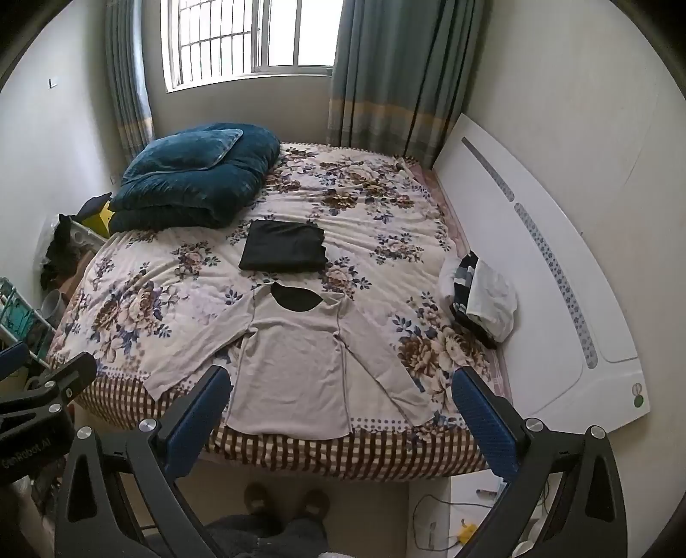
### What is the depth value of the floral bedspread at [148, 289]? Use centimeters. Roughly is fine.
81 centimeters

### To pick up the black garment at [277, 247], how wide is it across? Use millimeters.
316 millimeters

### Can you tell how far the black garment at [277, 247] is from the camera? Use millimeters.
986 millimeters

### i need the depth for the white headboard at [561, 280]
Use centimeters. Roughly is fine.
63 centimeters

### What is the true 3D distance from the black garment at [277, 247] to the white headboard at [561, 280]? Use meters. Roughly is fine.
1.02 meters

